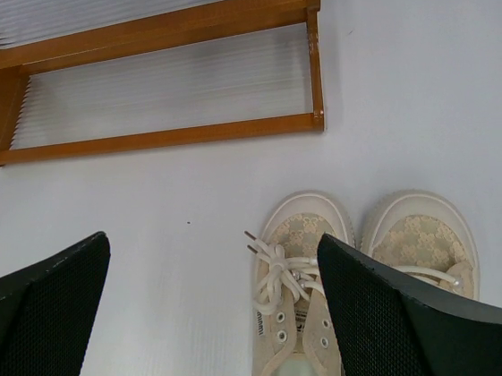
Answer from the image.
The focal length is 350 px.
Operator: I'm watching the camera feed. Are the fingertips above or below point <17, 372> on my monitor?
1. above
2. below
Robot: 1
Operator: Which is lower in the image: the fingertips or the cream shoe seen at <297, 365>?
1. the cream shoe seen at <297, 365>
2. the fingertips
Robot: 1
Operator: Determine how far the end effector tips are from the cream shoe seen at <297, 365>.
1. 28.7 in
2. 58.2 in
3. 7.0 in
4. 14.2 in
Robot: 3
